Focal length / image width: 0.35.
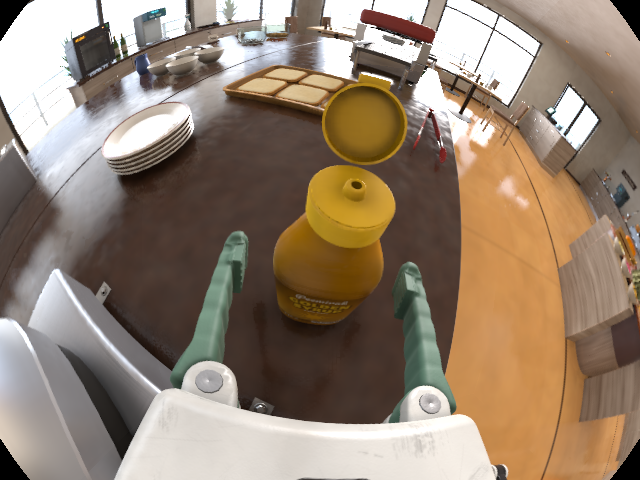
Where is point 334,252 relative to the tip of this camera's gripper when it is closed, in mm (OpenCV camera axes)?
(4, -14, -74)

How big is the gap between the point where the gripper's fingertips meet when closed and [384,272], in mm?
116

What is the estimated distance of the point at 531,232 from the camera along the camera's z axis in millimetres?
1732

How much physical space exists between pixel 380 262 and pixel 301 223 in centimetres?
5.1

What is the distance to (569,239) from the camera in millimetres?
1902

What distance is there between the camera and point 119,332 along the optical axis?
0.14 metres

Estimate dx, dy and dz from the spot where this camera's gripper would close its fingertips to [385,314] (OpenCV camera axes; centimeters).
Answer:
(7.0, 6.3, 6.0)

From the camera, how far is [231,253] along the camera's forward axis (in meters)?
0.14

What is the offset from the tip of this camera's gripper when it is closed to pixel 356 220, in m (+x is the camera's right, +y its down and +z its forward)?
(0.011, -0.027, -0.091)

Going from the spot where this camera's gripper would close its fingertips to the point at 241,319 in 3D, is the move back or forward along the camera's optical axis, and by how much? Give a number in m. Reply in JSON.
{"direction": "forward", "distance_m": 0.037}

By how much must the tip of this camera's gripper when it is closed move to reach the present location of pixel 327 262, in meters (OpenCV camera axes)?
(0.001, -0.009, -0.067)

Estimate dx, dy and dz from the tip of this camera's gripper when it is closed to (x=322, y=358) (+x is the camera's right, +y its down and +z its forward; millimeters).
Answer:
(0, 97, 27)

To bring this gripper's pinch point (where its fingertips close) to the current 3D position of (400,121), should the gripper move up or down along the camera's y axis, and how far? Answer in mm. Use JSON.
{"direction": "up", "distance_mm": 76}

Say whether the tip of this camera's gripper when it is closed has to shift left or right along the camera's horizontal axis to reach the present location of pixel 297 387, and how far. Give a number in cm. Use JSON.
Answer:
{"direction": "left", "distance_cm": 2.4}

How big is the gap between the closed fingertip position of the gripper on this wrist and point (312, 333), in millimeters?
85

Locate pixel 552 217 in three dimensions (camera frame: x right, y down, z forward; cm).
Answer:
(338.9, -32.8, 204.7)

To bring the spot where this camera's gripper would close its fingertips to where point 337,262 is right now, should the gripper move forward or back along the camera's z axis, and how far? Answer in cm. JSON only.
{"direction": "back", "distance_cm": 6.9}

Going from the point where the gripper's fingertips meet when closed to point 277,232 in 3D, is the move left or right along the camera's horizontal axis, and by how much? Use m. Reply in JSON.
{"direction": "left", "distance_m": 0.055}

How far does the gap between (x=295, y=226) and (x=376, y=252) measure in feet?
0.15

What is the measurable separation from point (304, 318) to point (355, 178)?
144 millimetres
